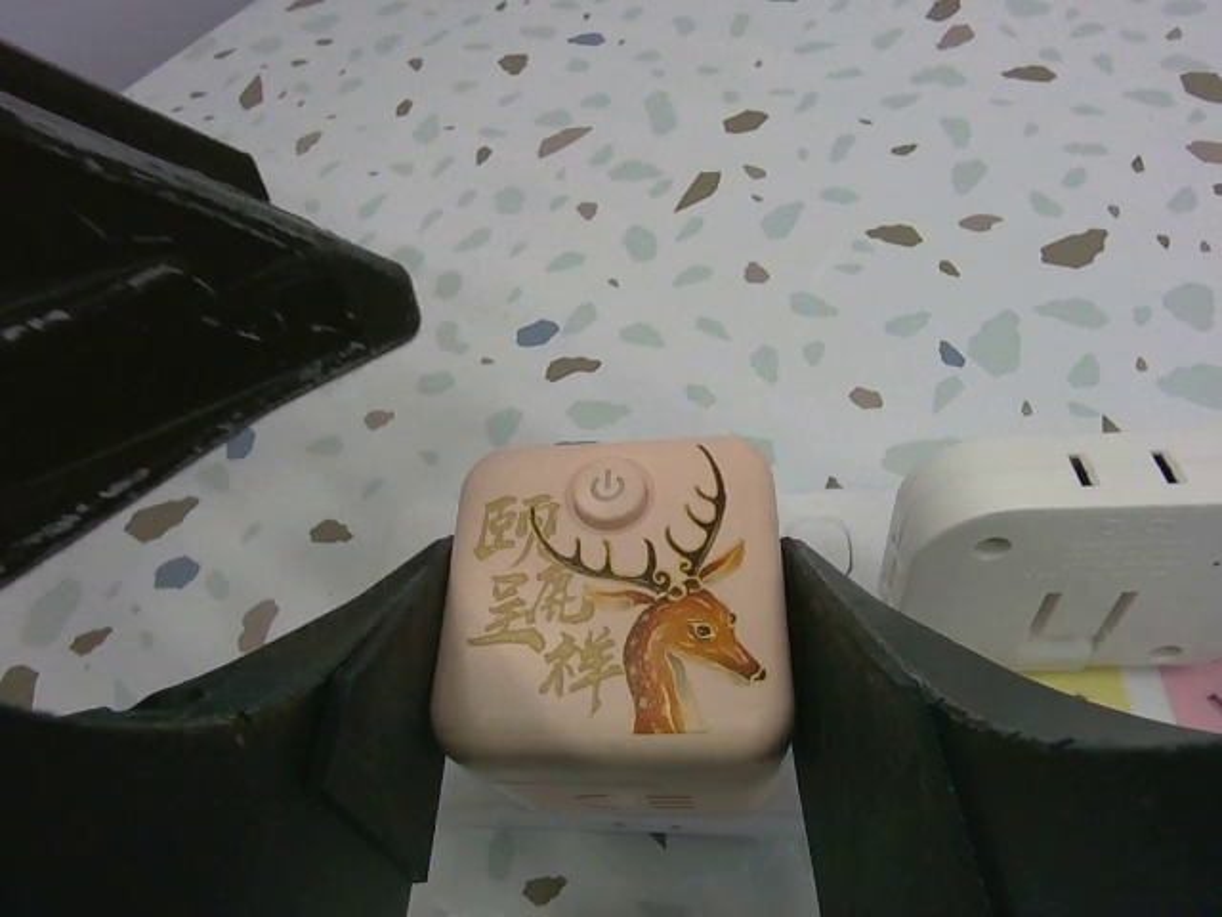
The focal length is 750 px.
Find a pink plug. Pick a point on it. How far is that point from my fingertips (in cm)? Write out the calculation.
Where the fingertips would meet: pixel (619, 560), depth ≈ 14.9 cm
Pink plug: pixel (608, 612), depth ≈ 12.5 cm
Ahead = object depth − fingertip depth = 12.5 − 14.9 = -2.4 cm
Right of the fingertips ≈ -0.2 cm
Down from the fingertips ≈ 0.6 cm
Total distance = √(ahead² + right² + down²) = √((-2.4)² + (-0.2)² + 0.6²) = 2.5 cm
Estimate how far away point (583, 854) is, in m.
0.181
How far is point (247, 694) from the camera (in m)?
0.076
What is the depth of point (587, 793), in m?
0.132
